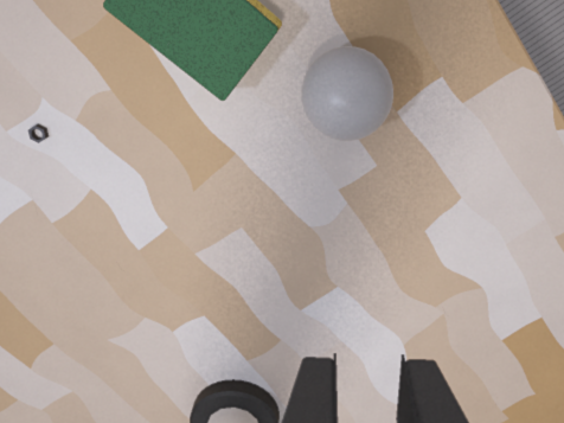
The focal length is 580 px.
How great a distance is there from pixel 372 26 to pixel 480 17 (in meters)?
0.079

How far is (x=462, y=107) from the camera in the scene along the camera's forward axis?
0.450 meters

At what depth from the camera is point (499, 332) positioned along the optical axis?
533 mm

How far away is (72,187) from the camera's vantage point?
50.7 cm

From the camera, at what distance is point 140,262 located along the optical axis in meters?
0.532

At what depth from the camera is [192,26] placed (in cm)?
40.3

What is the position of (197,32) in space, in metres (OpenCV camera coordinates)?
(-0.057, -0.122, 0.405)

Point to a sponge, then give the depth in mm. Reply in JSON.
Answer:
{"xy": [191, 11], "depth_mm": 399}

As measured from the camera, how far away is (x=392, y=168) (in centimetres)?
47.5

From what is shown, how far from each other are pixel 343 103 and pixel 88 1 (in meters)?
0.208

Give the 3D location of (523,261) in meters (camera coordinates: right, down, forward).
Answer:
(0.215, 0.044, 0.500)

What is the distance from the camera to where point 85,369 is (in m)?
0.588

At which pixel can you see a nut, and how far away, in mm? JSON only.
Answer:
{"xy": [34, 135], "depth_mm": 487}

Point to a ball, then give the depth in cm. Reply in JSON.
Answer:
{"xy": [347, 93], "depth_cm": 38.7}

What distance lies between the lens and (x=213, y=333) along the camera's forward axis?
558 millimetres
